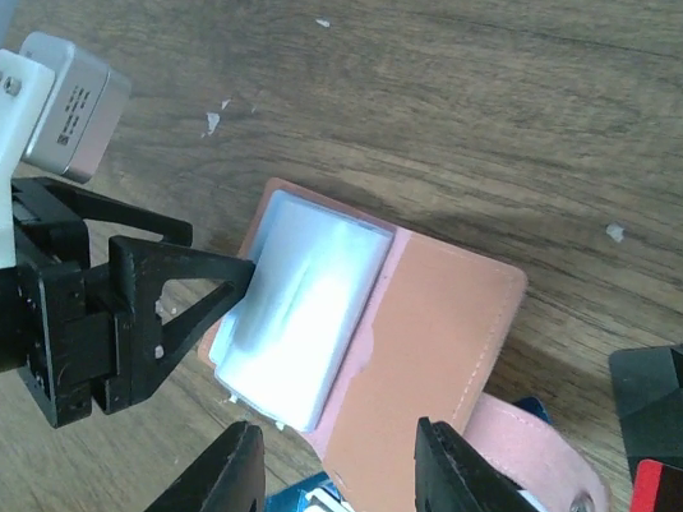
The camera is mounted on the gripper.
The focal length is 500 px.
Input: Does the black card near (x=678, y=395) come before or after the image centre in a right-to-left scan?
Output: before
Input: From the camera's view, if a tape measure were pulled out from the black card near (x=678, y=395) to reach the gripper, which way would it extend, left or right?
Output: left
